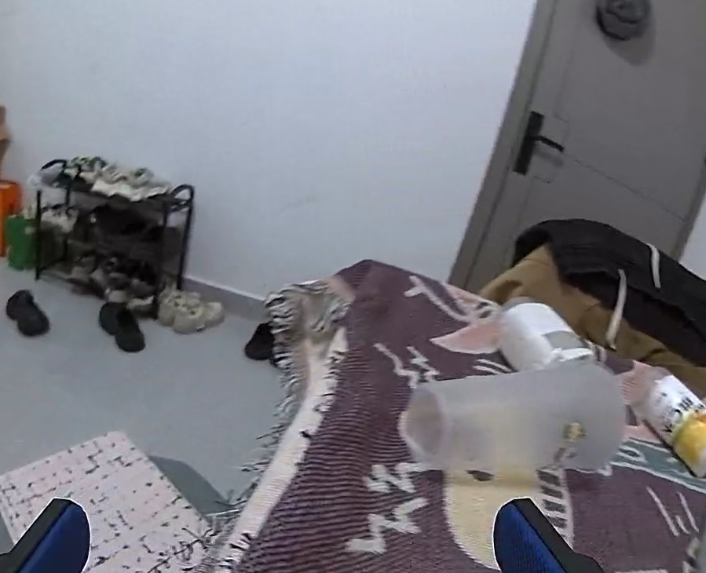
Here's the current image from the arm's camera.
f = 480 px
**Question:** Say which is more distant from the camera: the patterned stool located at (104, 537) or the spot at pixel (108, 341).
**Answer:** Seen from the camera, of the patterned stool located at (104, 537) and the spot at pixel (108, 341) the further one is the spot at pixel (108, 341).

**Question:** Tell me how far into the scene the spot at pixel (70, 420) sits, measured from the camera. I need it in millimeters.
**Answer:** In camera coordinates, the spot at pixel (70, 420) has a depth of 1159 mm.

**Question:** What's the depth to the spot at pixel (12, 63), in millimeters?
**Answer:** The camera sees the spot at pixel (12, 63) at a depth of 1656 mm.

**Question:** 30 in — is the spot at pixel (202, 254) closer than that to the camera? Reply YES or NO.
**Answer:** NO

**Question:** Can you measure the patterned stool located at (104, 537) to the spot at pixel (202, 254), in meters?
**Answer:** The 3D distance between the patterned stool located at (104, 537) and the spot at pixel (202, 254) comes to 1.530 m.

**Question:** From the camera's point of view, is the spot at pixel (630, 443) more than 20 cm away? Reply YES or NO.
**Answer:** YES

